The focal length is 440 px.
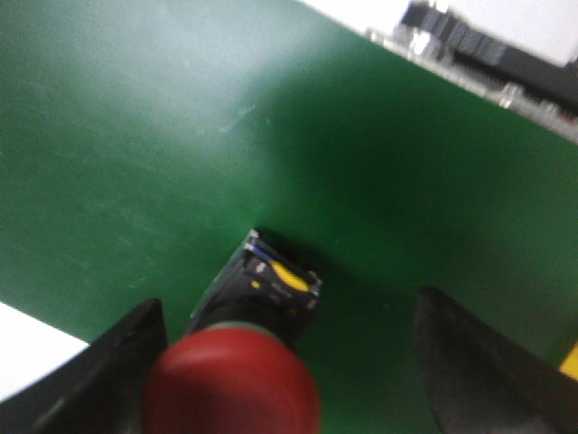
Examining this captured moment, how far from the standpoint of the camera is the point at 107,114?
0.153 meters

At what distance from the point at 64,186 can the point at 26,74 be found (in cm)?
3.9

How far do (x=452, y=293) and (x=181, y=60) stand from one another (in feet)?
0.414

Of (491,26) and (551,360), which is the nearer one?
(551,360)

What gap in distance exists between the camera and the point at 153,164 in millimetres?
157

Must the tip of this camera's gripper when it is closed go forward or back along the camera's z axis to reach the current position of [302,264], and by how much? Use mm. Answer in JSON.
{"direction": "forward", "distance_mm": 47}

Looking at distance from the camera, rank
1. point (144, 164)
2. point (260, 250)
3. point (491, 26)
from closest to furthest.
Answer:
point (260, 250) < point (144, 164) < point (491, 26)

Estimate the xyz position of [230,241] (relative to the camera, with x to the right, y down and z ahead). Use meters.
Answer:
(-0.020, 0.013, 0.162)

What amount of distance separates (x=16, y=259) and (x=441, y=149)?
0.158 metres

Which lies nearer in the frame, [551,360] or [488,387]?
[488,387]

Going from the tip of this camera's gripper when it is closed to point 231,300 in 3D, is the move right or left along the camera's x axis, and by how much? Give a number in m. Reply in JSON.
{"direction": "left", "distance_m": 0.019}

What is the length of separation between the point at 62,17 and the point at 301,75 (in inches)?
3.16

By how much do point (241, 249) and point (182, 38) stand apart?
0.236 ft

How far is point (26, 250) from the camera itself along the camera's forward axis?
0.165 m

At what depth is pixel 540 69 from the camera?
0.516 ft

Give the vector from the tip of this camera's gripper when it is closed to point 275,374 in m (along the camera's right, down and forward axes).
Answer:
(-0.005, 0.002, -0.025)

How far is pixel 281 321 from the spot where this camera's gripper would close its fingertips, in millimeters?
12

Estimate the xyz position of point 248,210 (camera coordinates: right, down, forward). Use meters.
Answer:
(-0.013, 0.001, 0.159)

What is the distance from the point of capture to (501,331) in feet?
0.548

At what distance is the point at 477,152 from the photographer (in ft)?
0.500

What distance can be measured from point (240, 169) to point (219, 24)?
48 millimetres

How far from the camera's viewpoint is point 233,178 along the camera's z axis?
0.514 ft

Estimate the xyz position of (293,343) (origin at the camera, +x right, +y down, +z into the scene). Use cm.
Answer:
(0.2, 3.8, 12.5)

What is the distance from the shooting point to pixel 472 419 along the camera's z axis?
8.7 cm

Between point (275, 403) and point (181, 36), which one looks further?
point (181, 36)

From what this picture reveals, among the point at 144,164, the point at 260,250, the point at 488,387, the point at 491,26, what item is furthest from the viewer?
the point at 491,26

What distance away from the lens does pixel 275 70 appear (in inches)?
5.84
